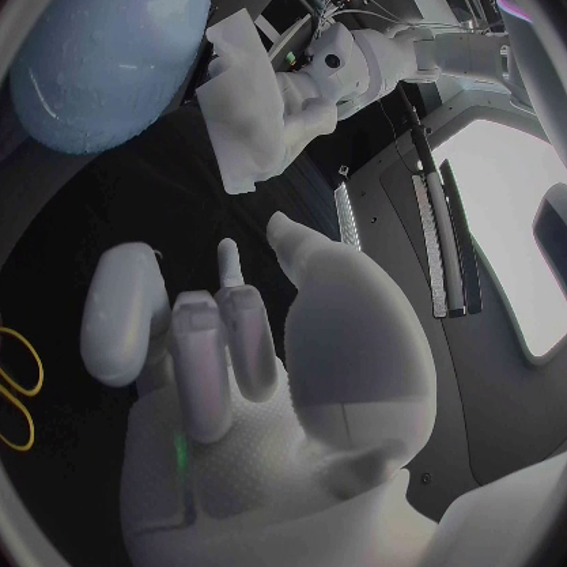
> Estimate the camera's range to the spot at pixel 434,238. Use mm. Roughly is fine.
Around 411 millimeters.
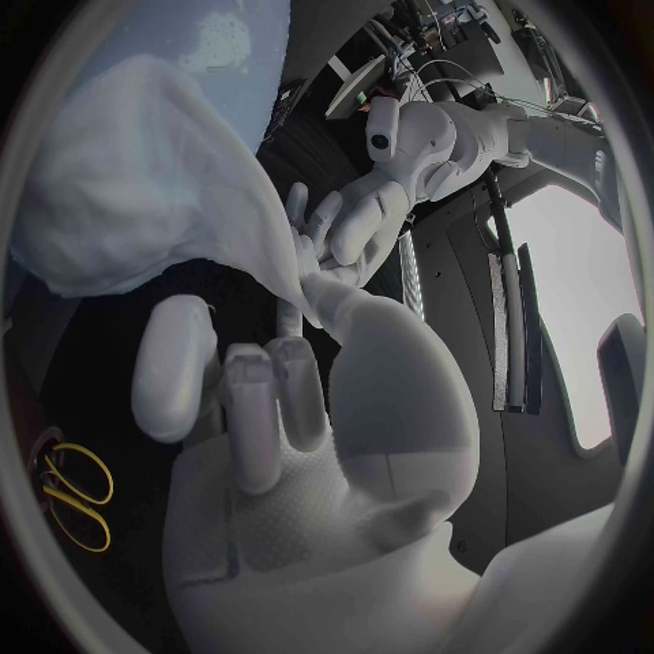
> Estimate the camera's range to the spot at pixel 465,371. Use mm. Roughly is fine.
Around 1280 millimeters.
